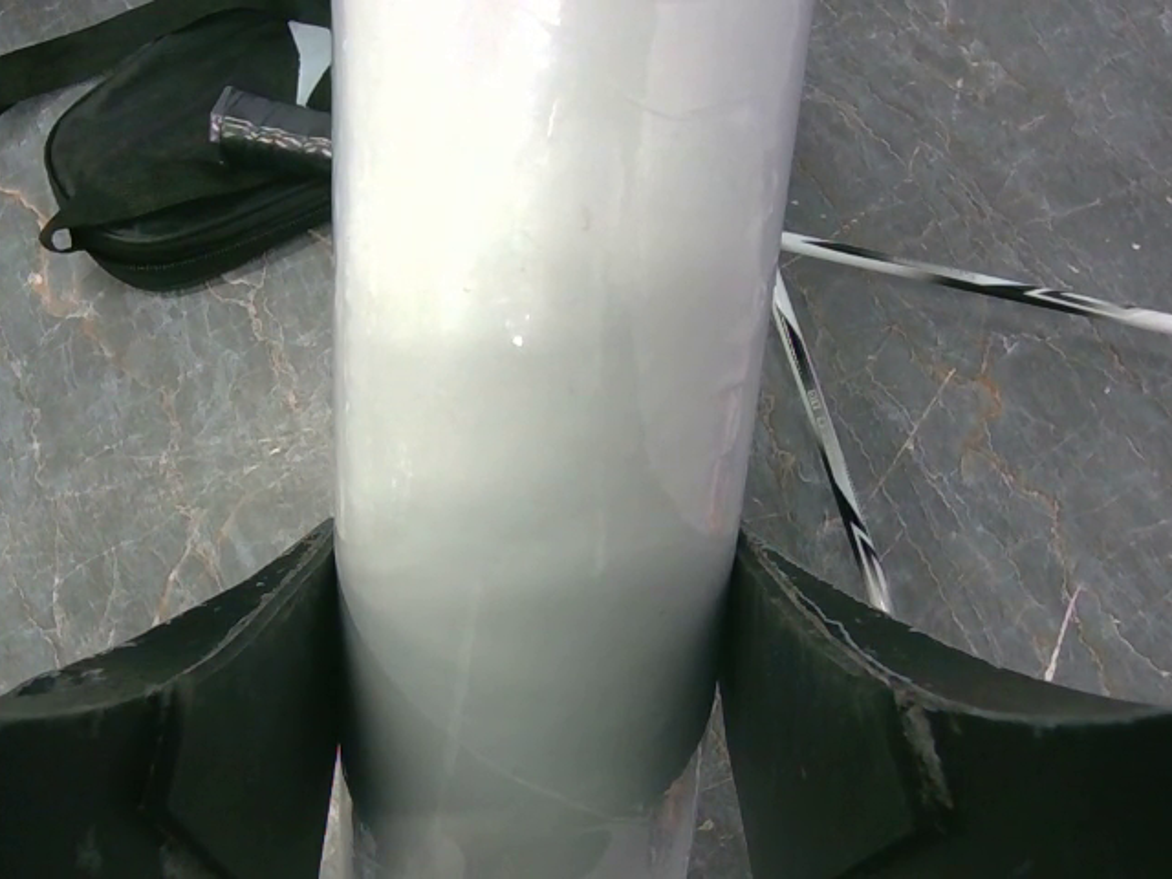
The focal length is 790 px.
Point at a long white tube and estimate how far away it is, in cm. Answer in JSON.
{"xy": [566, 132], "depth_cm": 8.6}
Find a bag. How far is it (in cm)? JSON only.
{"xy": [173, 215], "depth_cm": 31.1}
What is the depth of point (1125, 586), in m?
0.282
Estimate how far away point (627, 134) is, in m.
0.087
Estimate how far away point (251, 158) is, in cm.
31.4
